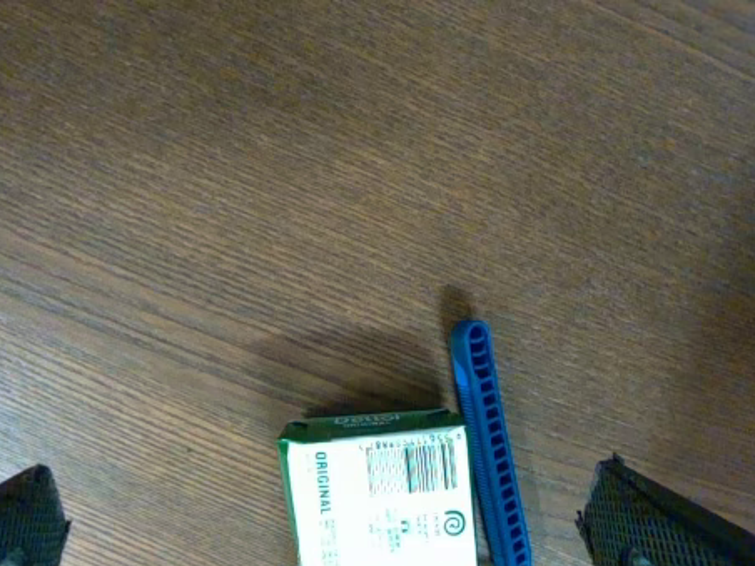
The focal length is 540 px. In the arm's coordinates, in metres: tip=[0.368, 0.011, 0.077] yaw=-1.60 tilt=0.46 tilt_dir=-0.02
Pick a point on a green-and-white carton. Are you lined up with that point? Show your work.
Green-and-white carton: at (378, 485)
Where the gripper would land: (326, 407)
Offset right in the picture ≈ 0.015 m
Offset up in the picture ≈ -0.018 m
Picture right, in the arm's axes = (cos(yaw), sin(yaw)) = (cos(-1.60), sin(-1.60)) = (-0.029, -1.000)
Picture up, in the arm's axes = (-sin(yaw), cos(yaw)) = (1.000, -0.029)
Move = offset right · picture right + offset up · picture up = 0.015 · (-0.029, -1.000) + (-0.018) · (1.000, -0.029) = (-0.018, -0.014) m
New position = tip + move = (0.368, 0.011) + (-0.018, -0.014) = (0.350, -0.003) m
Distance to move = √((-0.018)² + (-0.014)²) = 0.023 m
Lined up (within 0.02 m)? 0.023 ≥ 0.02, so no
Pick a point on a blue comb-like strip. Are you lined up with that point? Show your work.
Blue comb-like strip: at (470, 336)
Where the gripper would land: (326, 407)
Offset right in the picture ≈ 0.045 m
Offset up in the picture ≈ 0.023 m
Picture right, in the arm's axes = (cos(yaw), sin(yaw)) = (cos(-1.60), sin(-1.60)) = (-0.029, -1.000)
Picture up, in the arm's axes = (-sin(yaw), cos(yaw)) = (1.000, -0.029)
Move = offset right · picture right + offset up · picture up = 0.045 · (-0.029, -1.000) + 0.023 · (1.000, -0.029) = (0.022, -0.046) m
New position = tip + move = (0.368, 0.011) + (0.022, -0.046) = (0.390, -0.035) m
Distance to move = √(0.022² + (-0.046)²) = 0.051 m
Lined up (within 0.02 m)? 0.051 ≥ 0.02, so no
